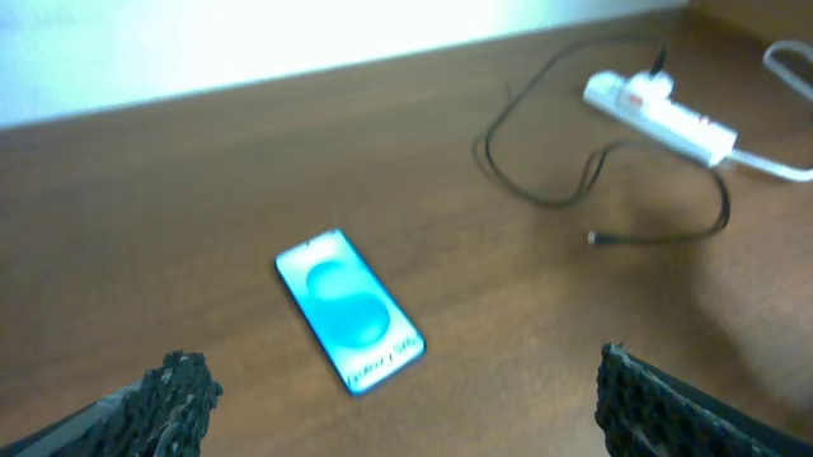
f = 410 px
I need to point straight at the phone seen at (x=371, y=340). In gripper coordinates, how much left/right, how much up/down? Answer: Left 2.9 centimeters and down 16.3 centimeters
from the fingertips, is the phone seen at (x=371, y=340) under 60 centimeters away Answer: Yes
